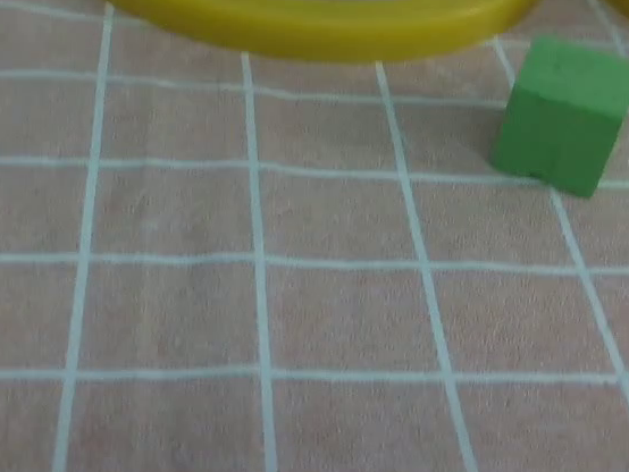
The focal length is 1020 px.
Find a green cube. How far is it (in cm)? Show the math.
Location: (572, 92)
Edges: (543, 181), (587, 48)
Size in the image = √((587 − 543)² + (181 − 48)²) = 140 px
Physical size ≈ 4.5 cm
Depth = focal length × physical size / size in the image = 1020 × 4.5 / 140 = 32.8 cm
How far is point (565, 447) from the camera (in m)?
0.258
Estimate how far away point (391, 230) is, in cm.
30.8
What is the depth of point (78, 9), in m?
0.372
